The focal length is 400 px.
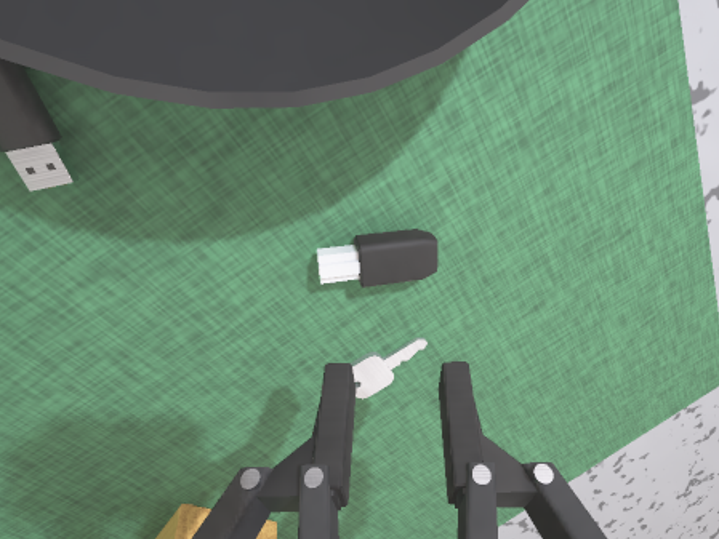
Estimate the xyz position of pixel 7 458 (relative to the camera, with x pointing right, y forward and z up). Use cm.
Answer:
(-13.8, 17.8, -7.5)

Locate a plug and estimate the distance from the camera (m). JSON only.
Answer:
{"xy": [381, 258], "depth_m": 0.151}

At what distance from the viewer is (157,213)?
0.475ft

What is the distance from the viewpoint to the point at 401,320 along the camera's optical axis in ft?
0.598

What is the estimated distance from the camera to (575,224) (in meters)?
0.175

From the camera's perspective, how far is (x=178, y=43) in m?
0.091

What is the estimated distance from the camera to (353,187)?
151 mm

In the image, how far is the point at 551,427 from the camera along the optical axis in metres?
0.238

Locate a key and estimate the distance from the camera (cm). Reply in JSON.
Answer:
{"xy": [380, 368], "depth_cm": 18.8}

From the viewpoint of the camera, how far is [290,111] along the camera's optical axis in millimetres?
136

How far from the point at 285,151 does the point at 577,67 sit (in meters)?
0.113

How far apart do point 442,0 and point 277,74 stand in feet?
0.140

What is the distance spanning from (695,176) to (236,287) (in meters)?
0.213

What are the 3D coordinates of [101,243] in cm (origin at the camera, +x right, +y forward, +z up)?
(-8.5, 14.6, 0.9)

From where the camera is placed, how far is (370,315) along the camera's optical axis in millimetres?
178
